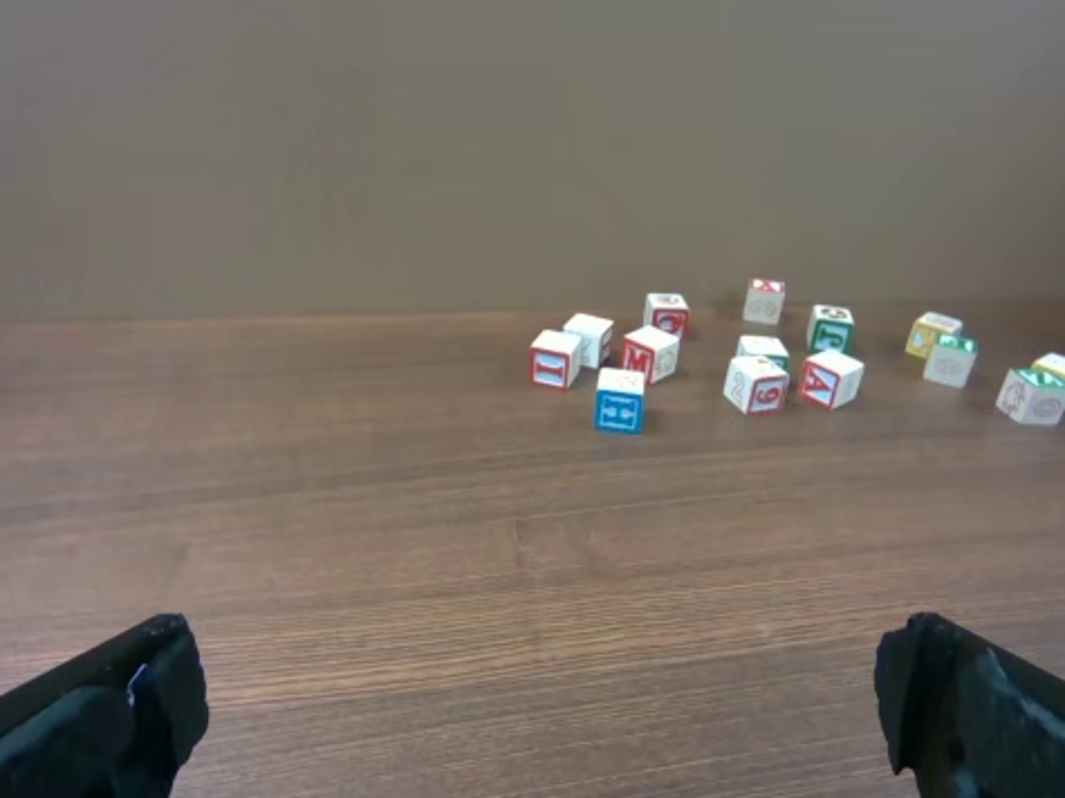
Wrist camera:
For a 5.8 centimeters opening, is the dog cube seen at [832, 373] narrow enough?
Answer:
Yes.
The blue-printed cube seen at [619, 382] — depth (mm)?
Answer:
About 468 millimeters.
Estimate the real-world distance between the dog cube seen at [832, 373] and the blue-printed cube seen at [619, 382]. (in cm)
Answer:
About 15.6 centimeters.
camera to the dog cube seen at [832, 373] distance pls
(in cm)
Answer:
About 50.5 centimeters.
